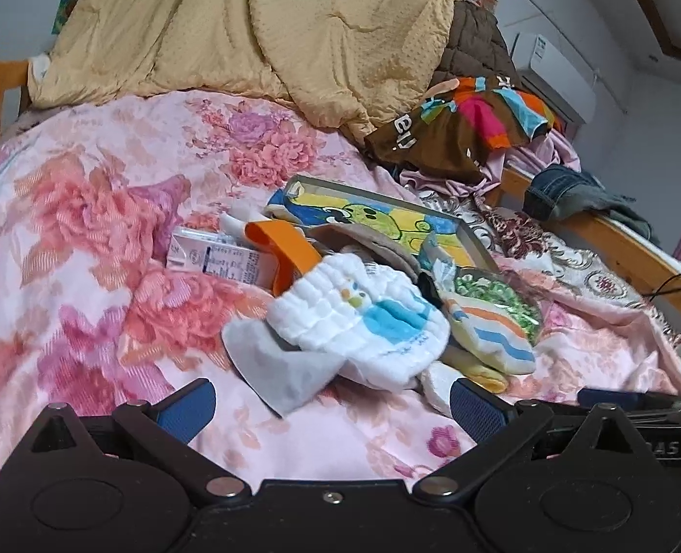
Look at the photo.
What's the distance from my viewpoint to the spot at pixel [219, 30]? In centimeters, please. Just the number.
81.9
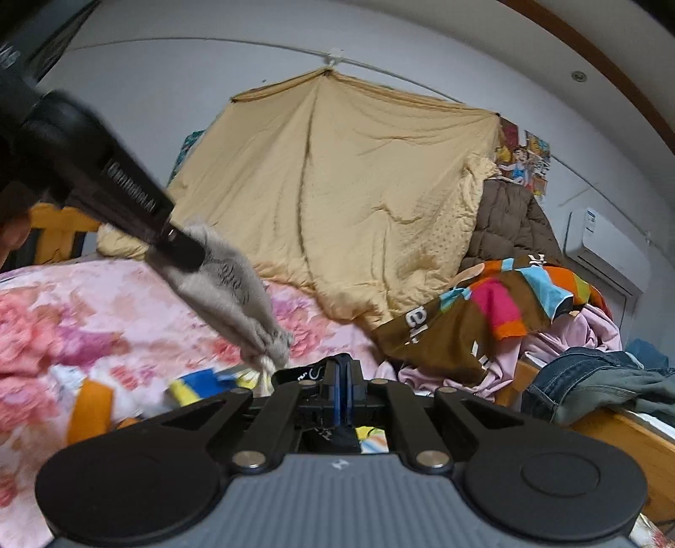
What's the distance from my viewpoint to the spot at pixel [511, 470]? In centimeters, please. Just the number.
4.6
